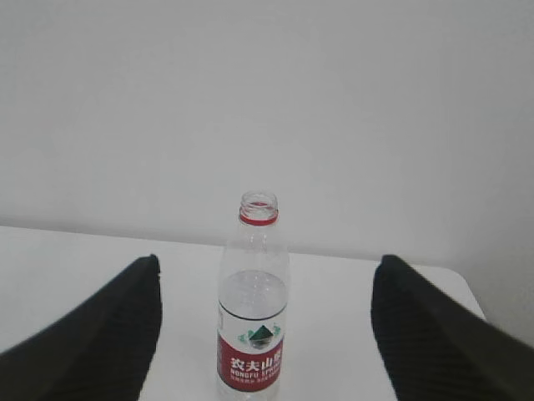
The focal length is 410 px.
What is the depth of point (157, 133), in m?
0.570
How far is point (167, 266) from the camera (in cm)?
58.3
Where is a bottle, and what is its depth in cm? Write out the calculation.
Location: (254, 265)
Opposite edges: (219, 295), (287, 297)
Apparent size = √((287 − 219)² + (297 − 295)²) = 68 px
Real size ≈ 5.8 cm
Depth = focal length × real size / apparent size = 410 × 5.8 / 68 = 35.0 cm
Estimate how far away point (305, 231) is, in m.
0.628
